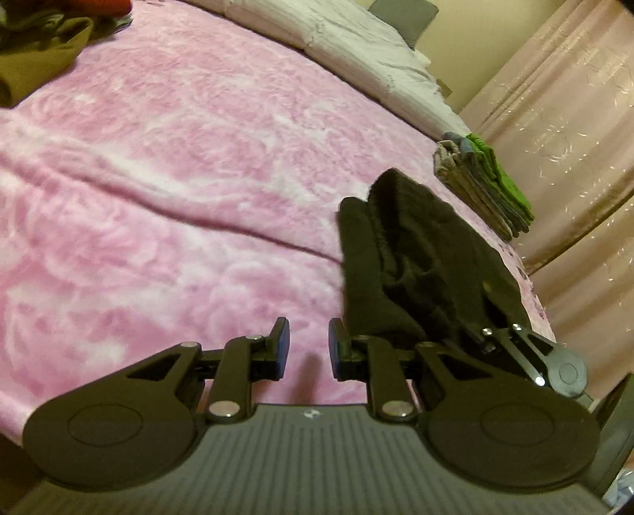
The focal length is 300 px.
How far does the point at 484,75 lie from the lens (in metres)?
1.663

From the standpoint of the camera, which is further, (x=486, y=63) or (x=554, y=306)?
(x=486, y=63)

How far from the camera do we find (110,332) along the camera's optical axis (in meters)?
0.116

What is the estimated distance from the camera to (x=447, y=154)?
0.739 m

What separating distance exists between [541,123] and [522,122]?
0.156 metres

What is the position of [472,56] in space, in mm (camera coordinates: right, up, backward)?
(1176, 1453, -1570)

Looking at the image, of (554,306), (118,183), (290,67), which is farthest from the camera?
(554,306)

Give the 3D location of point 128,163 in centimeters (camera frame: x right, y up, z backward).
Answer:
(-14.0, 7.0, -18.9)

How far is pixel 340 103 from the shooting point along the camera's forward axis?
61.0cm

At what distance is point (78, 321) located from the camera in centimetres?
10.8

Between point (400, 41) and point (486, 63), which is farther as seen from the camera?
point (486, 63)

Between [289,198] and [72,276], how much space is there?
0.689 ft

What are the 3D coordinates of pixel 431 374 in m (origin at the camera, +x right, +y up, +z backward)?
(0.034, -0.034, -0.075)

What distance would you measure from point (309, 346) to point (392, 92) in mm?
889

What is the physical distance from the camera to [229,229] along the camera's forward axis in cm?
21.1

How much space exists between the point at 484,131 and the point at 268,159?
1.874m

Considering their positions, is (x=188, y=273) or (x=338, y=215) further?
(x=338, y=215)

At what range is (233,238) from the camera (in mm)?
207

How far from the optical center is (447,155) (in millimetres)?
734

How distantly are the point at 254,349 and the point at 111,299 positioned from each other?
0.286ft

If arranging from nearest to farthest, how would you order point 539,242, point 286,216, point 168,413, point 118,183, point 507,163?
1. point 168,413
2. point 118,183
3. point 286,216
4. point 539,242
5. point 507,163

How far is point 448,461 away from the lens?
0.042 m

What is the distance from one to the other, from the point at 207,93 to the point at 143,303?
1.013 ft
